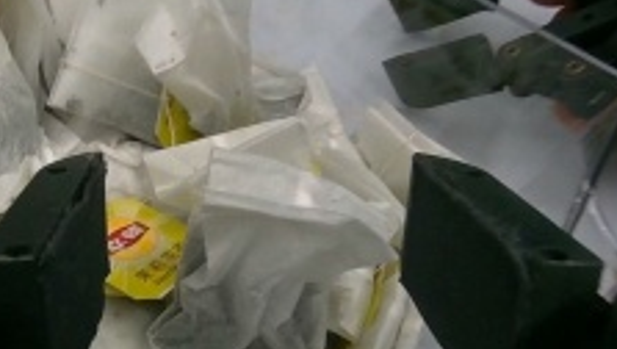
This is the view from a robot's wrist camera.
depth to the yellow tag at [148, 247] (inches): 5.4
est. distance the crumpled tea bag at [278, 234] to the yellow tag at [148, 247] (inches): 1.5
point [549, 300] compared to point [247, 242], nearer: point [549, 300]
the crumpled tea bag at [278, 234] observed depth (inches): 4.5
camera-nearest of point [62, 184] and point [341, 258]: point [62, 184]
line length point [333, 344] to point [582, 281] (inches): 3.5
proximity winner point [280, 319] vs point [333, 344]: point [280, 319]
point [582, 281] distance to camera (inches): 2.8
